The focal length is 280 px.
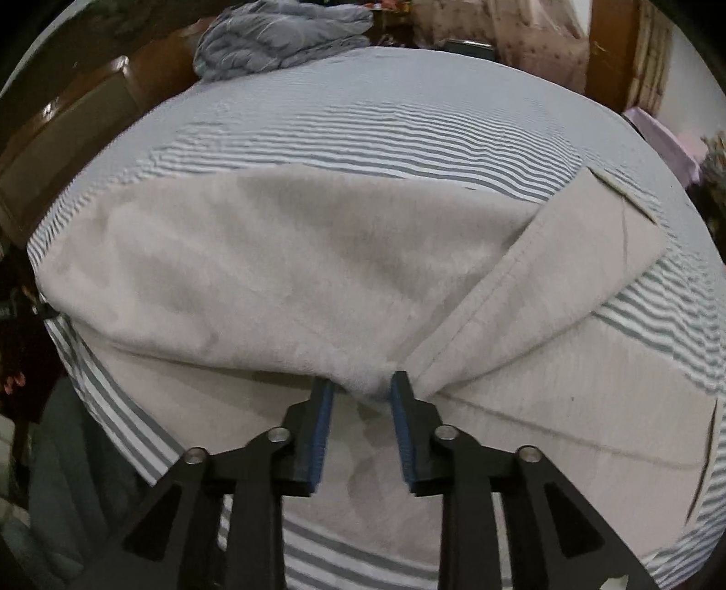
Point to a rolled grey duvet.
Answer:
(280,34)

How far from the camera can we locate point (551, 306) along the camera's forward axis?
15.0 centimetres

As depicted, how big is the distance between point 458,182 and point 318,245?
6.28 inches

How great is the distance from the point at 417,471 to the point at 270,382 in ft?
0.367

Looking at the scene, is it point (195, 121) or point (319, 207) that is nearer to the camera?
point (319, 207)

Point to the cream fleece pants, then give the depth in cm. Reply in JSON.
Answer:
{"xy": [289, 272], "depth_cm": 16.9}

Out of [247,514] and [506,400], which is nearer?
[247,514]

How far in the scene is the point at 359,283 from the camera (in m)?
0.166

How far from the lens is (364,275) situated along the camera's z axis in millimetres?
168

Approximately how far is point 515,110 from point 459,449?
0.583m

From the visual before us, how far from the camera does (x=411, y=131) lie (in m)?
0.312

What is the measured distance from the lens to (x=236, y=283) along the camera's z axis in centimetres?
16.2

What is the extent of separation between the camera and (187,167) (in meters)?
0.318

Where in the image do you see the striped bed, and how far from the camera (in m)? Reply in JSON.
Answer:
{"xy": [408, 121], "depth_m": 0.334}

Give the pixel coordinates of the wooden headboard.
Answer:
(65, 131)

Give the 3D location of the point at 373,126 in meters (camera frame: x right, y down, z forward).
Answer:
(0.014, -0.226, 0.326)

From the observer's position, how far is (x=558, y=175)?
26.1cm

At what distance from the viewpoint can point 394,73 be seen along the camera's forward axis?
52.9 cm

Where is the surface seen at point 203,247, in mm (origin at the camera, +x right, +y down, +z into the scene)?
(-114, -36, 177)

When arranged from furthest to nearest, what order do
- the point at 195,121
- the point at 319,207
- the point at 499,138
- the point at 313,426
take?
the point at 195,121 > the point at 499,138 > the point at 319,207 > the point at 313,426

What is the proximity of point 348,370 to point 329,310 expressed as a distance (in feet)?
0.139
